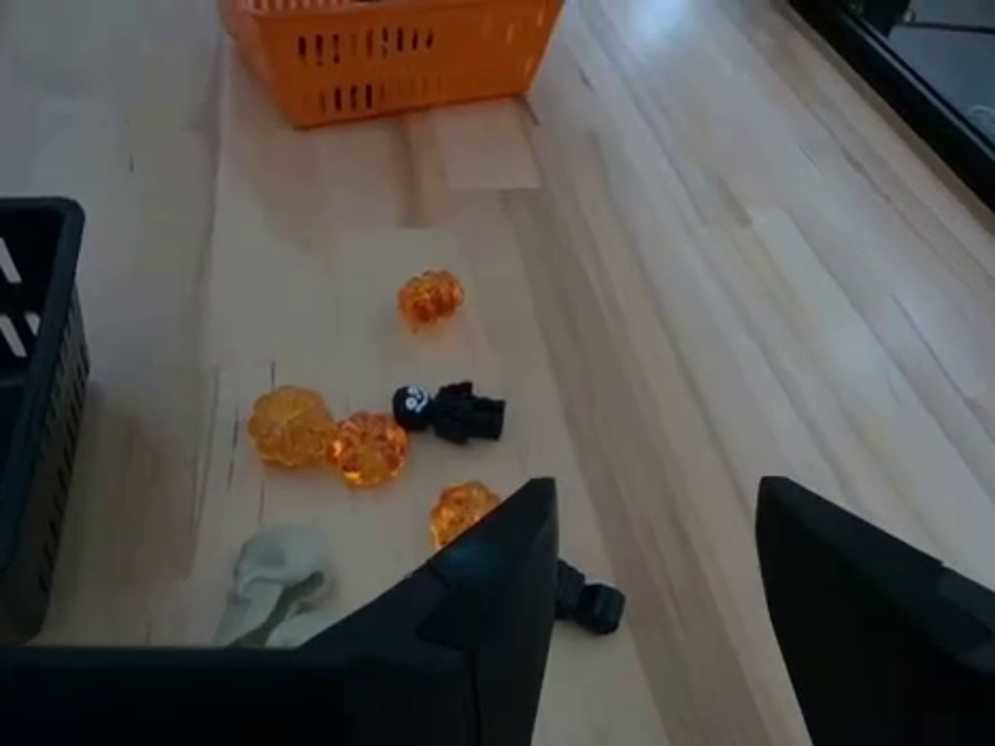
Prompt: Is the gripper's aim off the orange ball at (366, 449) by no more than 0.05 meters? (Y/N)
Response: N

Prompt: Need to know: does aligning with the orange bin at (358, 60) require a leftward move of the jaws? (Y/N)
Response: Y

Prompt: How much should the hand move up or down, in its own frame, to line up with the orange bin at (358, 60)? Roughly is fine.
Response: up by 3 inches

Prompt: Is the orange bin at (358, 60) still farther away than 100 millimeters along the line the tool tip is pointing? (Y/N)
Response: Y

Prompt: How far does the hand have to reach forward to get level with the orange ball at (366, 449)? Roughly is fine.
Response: 3 inches

